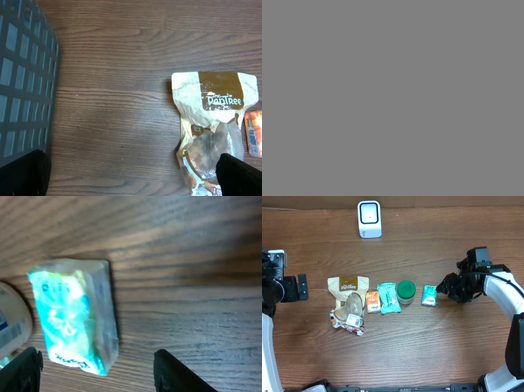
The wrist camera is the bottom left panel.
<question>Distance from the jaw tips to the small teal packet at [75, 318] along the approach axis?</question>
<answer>3 cm.</answer>
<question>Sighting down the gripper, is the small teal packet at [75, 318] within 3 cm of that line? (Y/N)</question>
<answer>Y.</answer>
